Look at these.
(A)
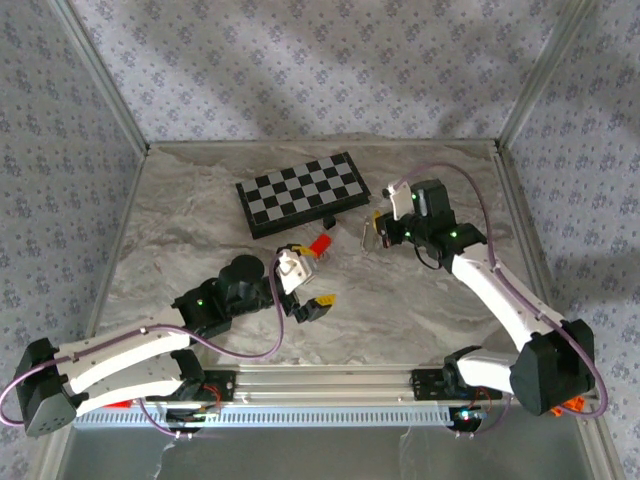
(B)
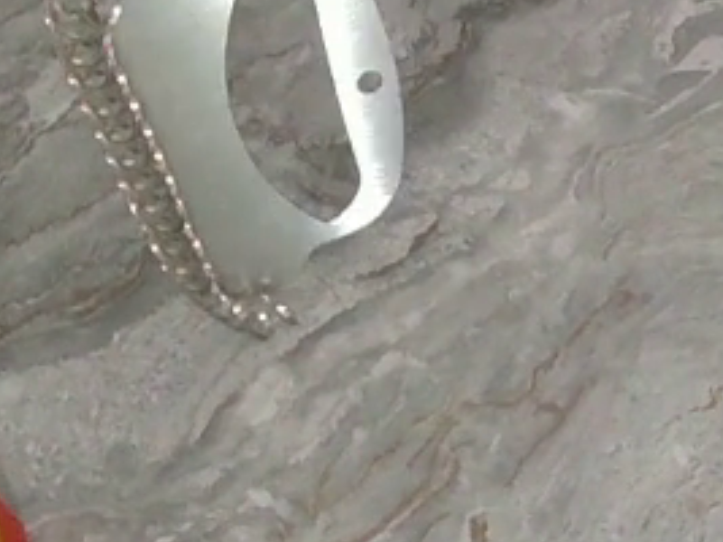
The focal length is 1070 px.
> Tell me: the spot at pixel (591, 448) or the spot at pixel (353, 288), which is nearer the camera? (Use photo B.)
the spot at pixel (591, 448)
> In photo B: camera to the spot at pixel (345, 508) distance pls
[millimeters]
345 mm
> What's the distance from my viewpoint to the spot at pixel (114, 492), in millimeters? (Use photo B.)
365 mm
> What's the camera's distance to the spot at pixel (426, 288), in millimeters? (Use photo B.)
390 mm
